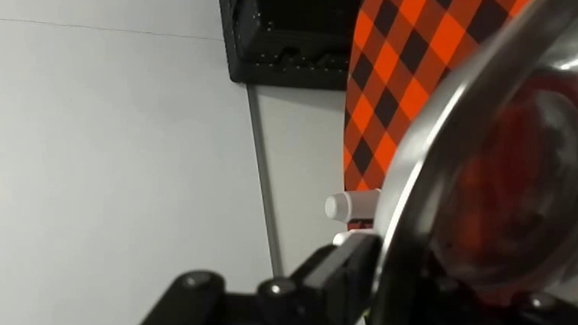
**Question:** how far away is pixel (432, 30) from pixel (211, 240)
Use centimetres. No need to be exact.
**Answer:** Somewhere around 110 cm.

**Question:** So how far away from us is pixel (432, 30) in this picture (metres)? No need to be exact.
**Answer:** It's roughly 0.65 m from the lens.

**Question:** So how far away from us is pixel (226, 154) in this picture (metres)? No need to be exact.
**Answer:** Somewhere near 1.74 m.

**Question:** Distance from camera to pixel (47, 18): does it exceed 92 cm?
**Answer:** yes

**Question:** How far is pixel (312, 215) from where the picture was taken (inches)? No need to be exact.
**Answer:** I'd say 71 in.

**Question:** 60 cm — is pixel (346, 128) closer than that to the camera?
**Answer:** no

